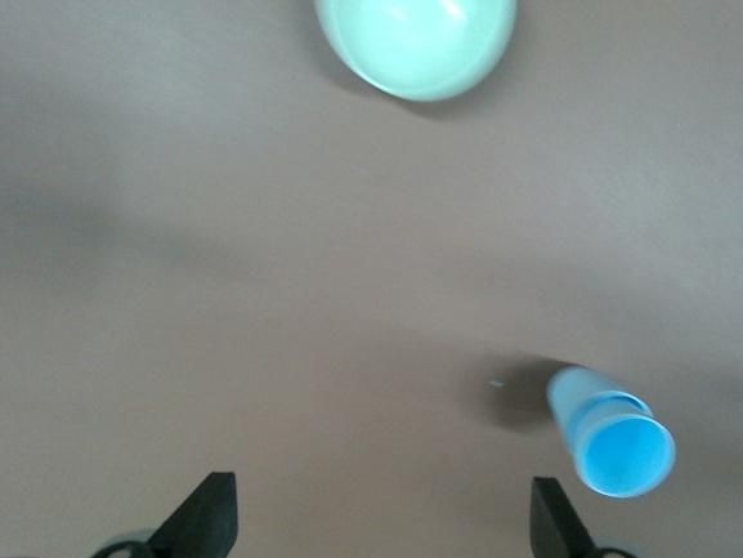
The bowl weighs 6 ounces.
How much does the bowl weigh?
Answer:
The bowl weighs 6 ounces.
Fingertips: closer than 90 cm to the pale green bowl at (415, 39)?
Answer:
Yep.
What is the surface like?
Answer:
It is a plain, smooth, greyish-beige surface with soft shadows.
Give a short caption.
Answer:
Mint bowl and blue cups before a gripper
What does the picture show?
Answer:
A pale green bowl, partly out of frame, and blue cups sit on a plain greyish surface, with dark gripper fingers at the bottom edge.
